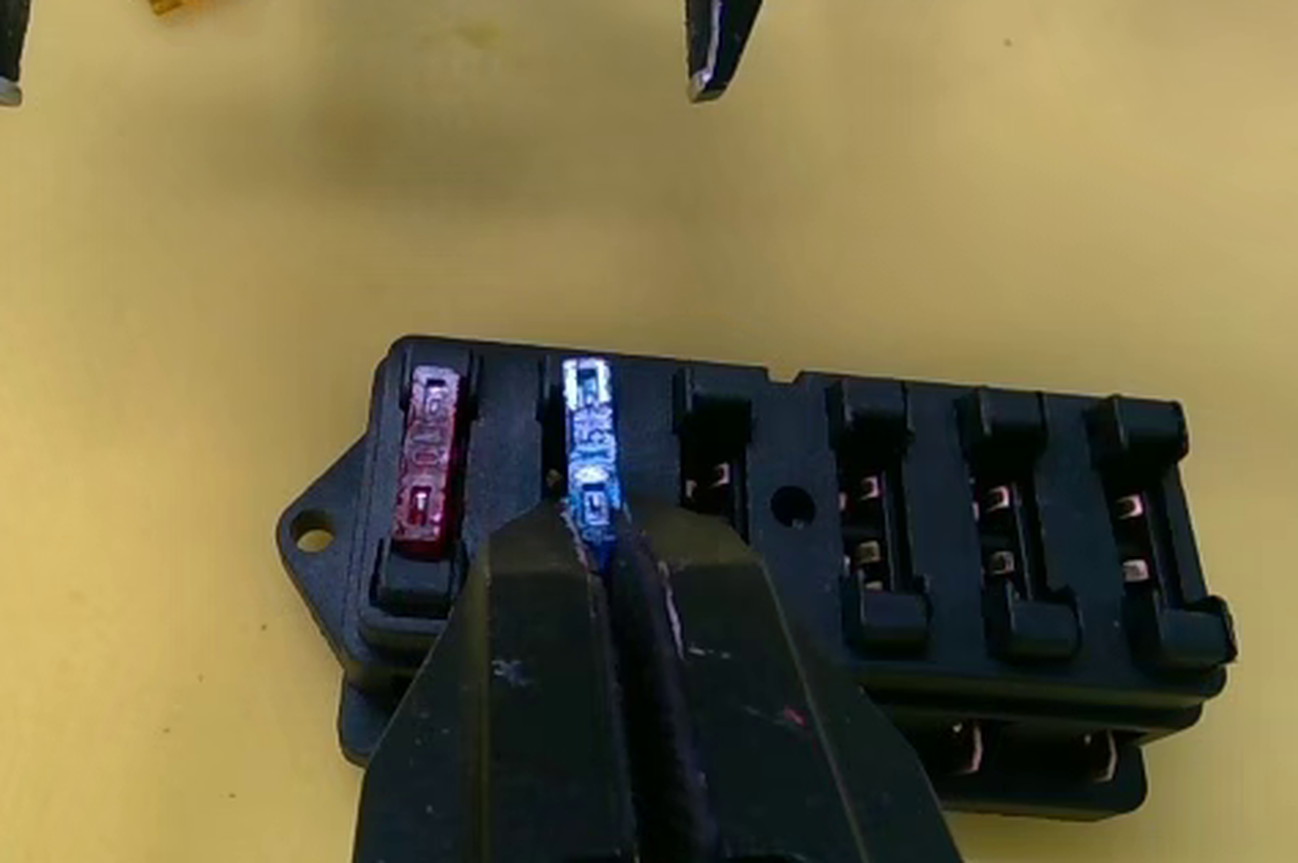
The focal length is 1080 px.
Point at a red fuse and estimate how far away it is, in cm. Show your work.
Pixel: (430, 460)
Edge pixels: (419, 559), (443, 369)
Size in the image = √((443 − 419)² + (559 − 369)²) = 192 px
Physical size ≈ 2.1 cm
Depth = focal length × physical size / size in the image = 1080 × 2.1 / 192 = 11.8 cm
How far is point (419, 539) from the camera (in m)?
0.107
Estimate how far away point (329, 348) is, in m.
0.140
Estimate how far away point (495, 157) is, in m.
0.155
